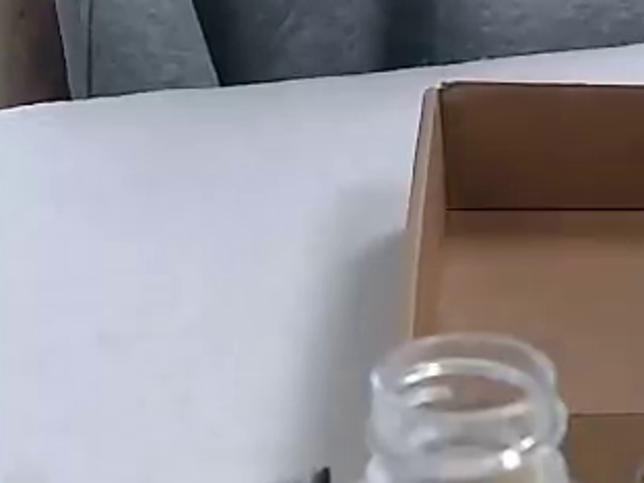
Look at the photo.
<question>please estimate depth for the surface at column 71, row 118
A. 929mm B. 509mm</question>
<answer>B</answer>
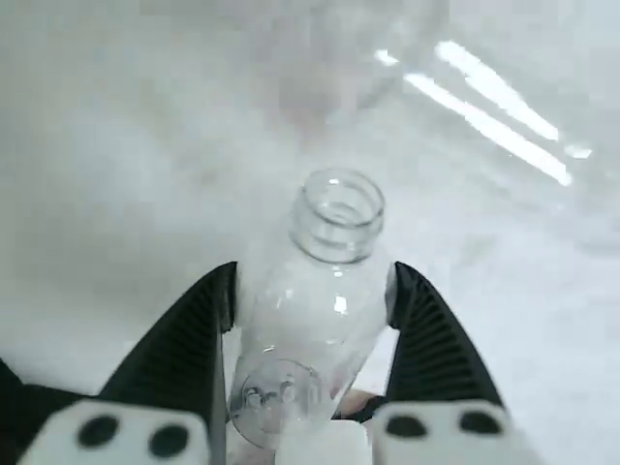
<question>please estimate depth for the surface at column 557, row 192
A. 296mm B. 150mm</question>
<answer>B</answer>
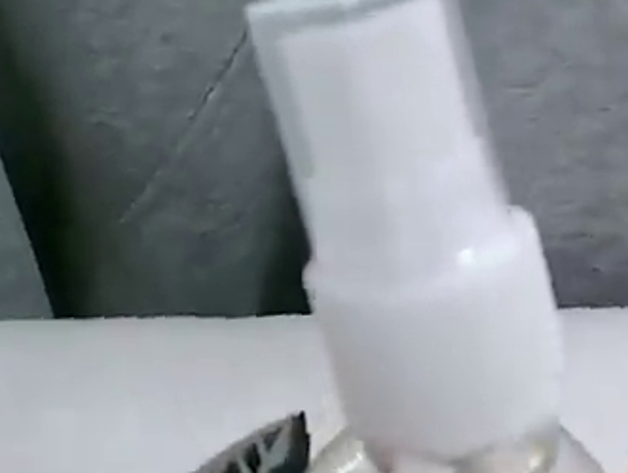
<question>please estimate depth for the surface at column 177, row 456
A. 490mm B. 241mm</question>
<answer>B</answer>
